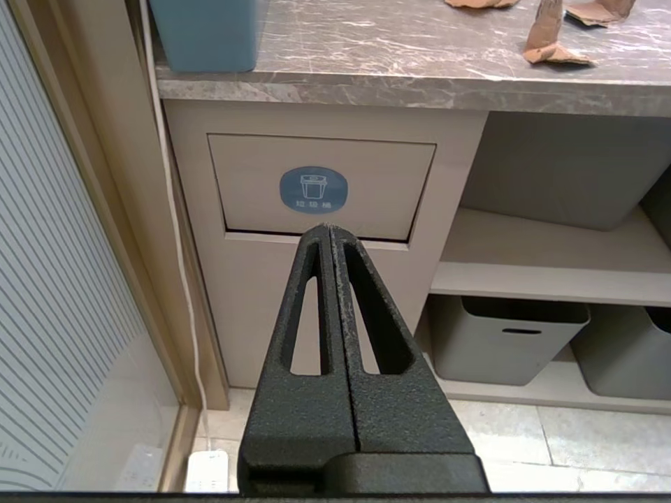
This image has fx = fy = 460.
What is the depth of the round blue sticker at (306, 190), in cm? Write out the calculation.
Physical size ~ 10.1 cm
Edge pixels: (279, 190), (347, 190)
Apparent size = 347 - 279 = 68 px
Depth = focal length * physical size / apparent size = 460 * 10.1 / 68 = 68.3 cm
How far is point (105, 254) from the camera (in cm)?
63.2
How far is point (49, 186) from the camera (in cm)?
49.0
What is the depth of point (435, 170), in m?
0.62
